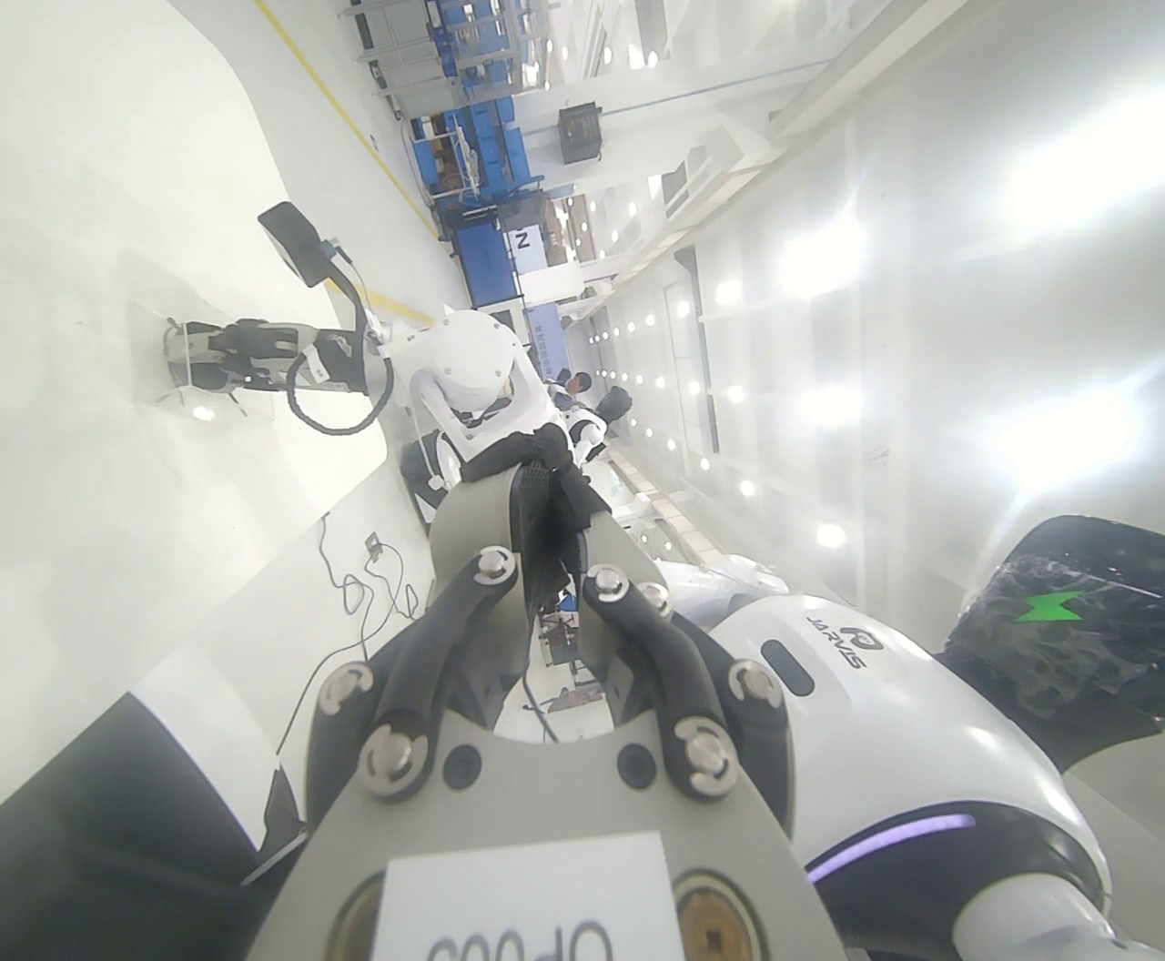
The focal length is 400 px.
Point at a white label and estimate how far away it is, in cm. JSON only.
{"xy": [592, 899], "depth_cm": 5.0}
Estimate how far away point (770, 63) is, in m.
3.817
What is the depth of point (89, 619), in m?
0.247
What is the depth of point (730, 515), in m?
6.356
